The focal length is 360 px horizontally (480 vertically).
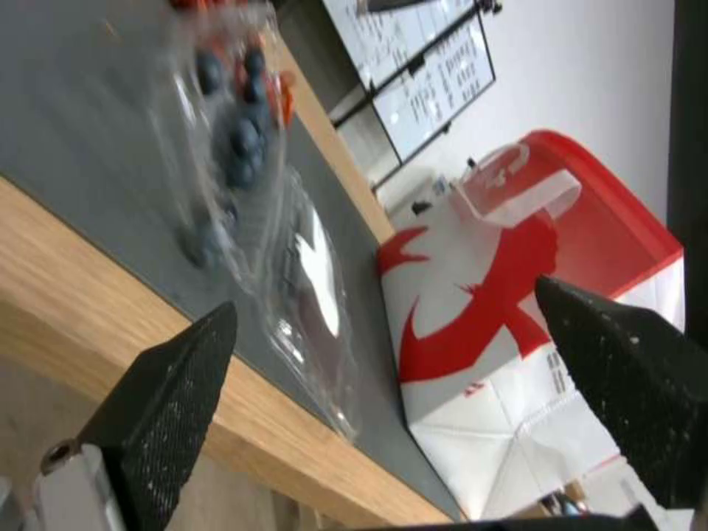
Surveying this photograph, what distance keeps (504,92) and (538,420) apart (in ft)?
9.274

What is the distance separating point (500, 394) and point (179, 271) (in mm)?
324

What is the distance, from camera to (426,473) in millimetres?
386

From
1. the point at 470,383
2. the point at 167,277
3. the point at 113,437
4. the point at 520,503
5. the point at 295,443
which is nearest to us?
the point at 113,437

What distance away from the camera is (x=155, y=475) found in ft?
0.230

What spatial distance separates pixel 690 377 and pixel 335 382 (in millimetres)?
237

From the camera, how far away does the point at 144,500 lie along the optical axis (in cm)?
6.7

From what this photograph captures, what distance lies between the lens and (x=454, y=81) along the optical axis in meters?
2.636

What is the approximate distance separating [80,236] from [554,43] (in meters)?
3.247

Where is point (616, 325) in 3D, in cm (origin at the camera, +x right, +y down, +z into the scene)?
(6.4, 1.0, 8.4)

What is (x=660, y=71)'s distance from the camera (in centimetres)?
279.3

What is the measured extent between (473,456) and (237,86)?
378 millimetres

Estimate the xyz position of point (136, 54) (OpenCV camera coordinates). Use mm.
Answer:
(-135, -103, 225)

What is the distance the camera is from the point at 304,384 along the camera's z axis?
24.5 cm

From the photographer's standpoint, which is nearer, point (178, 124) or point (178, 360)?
point (178, 360)

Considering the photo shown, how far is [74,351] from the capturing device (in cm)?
12.7

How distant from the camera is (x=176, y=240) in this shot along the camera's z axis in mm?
190

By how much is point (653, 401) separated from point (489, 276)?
1.152ft

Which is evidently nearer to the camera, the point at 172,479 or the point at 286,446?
the point at 172,479

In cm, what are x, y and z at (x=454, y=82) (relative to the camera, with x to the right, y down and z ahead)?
(79.3, -105.4, 264.2)

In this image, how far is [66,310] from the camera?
0.126 metres

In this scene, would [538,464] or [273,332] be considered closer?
[273,332]

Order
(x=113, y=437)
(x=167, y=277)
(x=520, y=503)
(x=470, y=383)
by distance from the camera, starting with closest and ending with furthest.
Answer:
(x=113, y=437)
(x=167, y=277)
(x=470, y=383)
(x=520, y=503)
